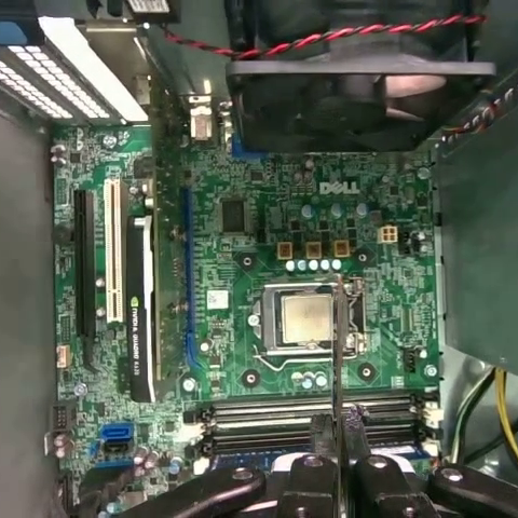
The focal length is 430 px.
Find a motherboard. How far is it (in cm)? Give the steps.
Location: (207, 256)
Endpoints: (57, 301), (436, 308)
Size in the image = √((436 − 57)² + (308 − 301)²) = 379 px
Real size ≈ 24.3 cm
Distance from the camera = focal length × real size ÷ size in the image = 430 × 24.3 ÷ 379 = 27.6 cm
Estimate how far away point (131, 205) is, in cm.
26.6
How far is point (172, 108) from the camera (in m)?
0.232
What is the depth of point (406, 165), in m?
0.285
